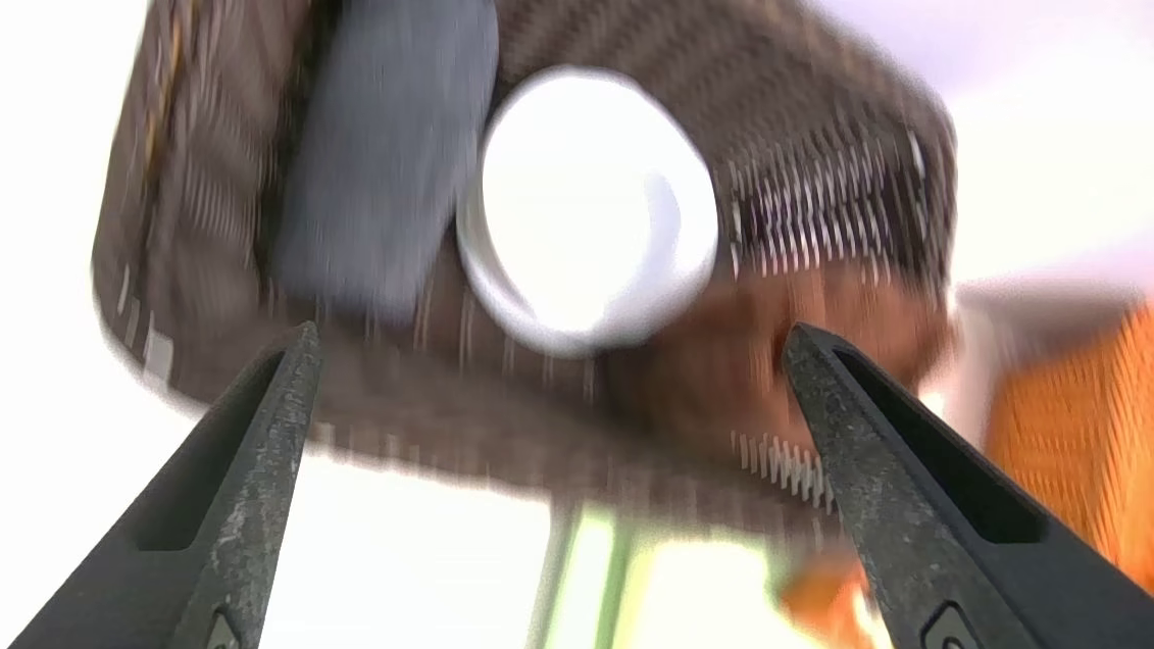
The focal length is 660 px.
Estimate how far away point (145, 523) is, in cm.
7.7
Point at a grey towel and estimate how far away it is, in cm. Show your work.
Location: (385, 161)
Edge pixels: (306, 121), (471, 173)
Apparent size = sqrt((471 - 306)**2 + (173 - 121)**2) = 173 px
Real size ~ 5.9 cm
Depth = focal length * real size / apparent size = 660 * 5.9 / 173 = 22.5 cm
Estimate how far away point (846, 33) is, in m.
0.253
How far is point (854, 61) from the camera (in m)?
0.258
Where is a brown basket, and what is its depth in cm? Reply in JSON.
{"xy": [802, 115], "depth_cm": 29.0}
